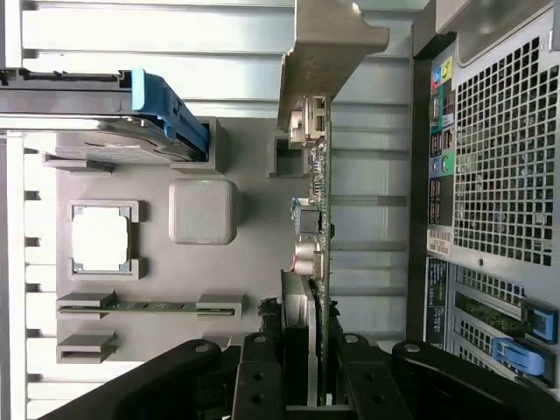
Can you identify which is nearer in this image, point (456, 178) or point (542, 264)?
point (542, 264)

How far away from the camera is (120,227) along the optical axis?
0.271 m

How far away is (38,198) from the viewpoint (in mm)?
294

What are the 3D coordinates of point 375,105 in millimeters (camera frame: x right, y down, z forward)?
(82, -92, 290)

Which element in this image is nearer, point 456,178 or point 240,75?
point 456,178

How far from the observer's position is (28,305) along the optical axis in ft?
0.971

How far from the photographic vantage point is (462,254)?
0.228m

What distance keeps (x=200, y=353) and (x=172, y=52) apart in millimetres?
270

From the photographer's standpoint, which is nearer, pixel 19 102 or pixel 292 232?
pixel 19 102

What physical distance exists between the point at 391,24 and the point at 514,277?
223mm

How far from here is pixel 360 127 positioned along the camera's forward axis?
11.44 inches

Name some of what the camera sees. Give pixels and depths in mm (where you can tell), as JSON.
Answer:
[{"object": "blue-tabbed carrier", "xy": [166, 106], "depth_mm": 145}, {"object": "gpu", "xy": [320, 201]}]

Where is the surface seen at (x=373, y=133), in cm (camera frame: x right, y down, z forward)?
(7.9, -6.8, 29.1)

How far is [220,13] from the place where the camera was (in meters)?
0.288

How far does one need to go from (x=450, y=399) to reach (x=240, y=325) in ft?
0.722

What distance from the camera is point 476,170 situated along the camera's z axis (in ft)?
0.700

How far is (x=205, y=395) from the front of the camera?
0.316 feet

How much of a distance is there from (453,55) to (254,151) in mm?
163
